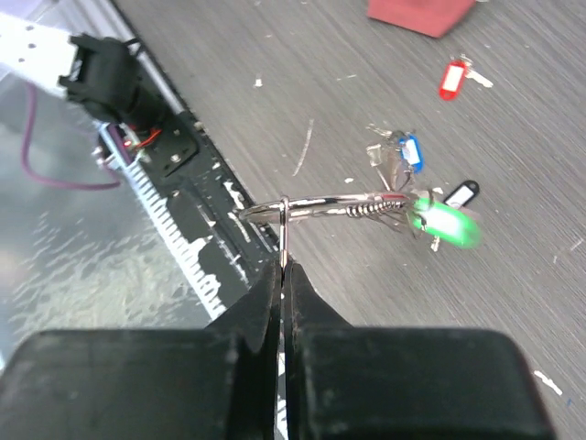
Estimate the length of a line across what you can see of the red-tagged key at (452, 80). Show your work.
Real size ≈ 5.1 cm
Edges: (446, 100), (459, 60)
Size in the image = √((459 − 446)² + (100 − 60)²) = 42 px
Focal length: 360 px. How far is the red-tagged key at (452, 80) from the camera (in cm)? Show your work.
Distance from the camera = focal length × real size / size in the image = 360 × 5.1 / 42 = 43.7 cm
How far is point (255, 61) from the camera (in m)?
0.504
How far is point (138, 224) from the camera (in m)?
0.521
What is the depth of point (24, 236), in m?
0.571
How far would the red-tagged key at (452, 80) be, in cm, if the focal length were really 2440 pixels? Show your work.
Distance from the camera = focal length × real size / size in the image = 2440 × 5.1 / 42 = 296.3 cm
